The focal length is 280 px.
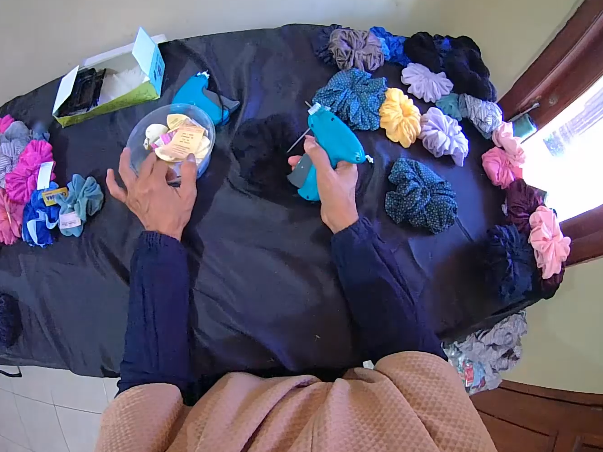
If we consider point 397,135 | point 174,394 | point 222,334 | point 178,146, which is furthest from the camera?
point 397,135

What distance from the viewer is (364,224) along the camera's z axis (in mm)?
373

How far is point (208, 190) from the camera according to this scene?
41.9 centimetres

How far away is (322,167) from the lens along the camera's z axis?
371 millimetres

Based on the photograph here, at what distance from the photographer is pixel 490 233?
0.42m

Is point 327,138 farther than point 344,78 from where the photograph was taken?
No

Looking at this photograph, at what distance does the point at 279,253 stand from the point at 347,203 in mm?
122

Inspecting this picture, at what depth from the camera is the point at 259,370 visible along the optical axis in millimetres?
362

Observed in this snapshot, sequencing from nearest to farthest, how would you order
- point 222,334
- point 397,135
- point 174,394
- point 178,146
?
point 174,394
point 222,334
point 178,146
point 397,135

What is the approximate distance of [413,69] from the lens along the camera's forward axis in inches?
20.99

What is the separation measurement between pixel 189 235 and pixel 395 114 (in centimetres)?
41.6

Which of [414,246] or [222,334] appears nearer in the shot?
[222,334]

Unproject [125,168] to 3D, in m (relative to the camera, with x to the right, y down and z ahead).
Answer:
(-0.246, -0.084, 0.331)

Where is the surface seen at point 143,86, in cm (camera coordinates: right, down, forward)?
(-29.1, -26.9, 41.5)

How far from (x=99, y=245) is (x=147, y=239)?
130 mm

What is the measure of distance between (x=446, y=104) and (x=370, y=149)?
0.25 metres

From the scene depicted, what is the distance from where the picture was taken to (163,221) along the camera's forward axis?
345 mm

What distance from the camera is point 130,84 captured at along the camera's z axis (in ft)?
1.46

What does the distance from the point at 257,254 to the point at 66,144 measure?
1.565 feet

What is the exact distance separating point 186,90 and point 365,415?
575 millimetres

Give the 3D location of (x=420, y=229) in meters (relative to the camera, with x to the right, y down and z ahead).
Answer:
(0.202, 0.005, 0.442)

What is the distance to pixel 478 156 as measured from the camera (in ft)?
1.86

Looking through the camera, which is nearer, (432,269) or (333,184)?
(333,184)
